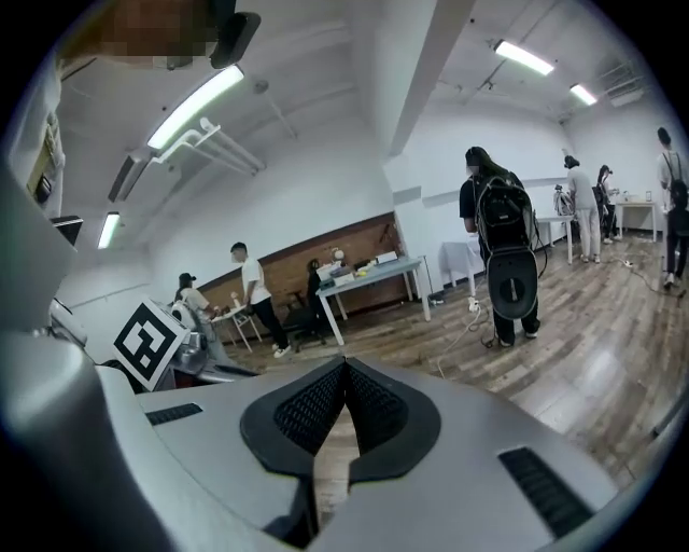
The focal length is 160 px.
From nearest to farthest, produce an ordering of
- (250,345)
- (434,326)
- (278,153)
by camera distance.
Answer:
(434,326) → (278,153) → (250,345)

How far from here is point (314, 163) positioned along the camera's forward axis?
78.10 inches

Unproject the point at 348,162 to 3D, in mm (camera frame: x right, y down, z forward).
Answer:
(14, -1560, 1970)

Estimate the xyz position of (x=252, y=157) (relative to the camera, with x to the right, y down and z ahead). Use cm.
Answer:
(-128.1, -159.2, 172.9)

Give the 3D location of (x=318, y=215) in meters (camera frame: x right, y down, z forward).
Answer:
(-0.402, -0.837, 2.145)

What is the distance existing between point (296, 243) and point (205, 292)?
2141mm

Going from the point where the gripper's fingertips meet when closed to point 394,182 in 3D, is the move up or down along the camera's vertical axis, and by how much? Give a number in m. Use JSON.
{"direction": "up", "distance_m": 1.230}

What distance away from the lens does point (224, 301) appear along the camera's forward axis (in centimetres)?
251.6

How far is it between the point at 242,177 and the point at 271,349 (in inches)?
105.17

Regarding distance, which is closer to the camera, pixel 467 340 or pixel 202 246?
pixel 467 340

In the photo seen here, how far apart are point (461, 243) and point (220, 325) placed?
416.6 cm

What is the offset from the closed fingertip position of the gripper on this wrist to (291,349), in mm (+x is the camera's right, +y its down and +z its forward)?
(-769, 974, 1967)

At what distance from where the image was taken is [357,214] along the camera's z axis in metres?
2.131

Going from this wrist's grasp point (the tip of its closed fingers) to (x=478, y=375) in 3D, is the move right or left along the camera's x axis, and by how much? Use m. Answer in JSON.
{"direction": "right", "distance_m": 0.959}

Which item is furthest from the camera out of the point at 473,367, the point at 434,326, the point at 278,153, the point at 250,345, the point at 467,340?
the point at 250,345

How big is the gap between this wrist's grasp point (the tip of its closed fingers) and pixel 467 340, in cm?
169.2

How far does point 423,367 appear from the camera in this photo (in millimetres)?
1186

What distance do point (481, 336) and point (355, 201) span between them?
7.013 feet

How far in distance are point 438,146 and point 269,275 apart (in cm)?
331.1

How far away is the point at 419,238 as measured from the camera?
2115mm

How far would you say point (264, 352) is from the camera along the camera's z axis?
218.8cm

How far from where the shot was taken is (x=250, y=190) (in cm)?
206.4

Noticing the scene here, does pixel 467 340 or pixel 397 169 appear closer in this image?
pixel 467 340

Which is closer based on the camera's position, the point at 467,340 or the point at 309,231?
the point at 467,340

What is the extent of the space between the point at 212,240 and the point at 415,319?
3.307m

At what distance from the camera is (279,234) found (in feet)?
7.245

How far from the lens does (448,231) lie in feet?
7.169
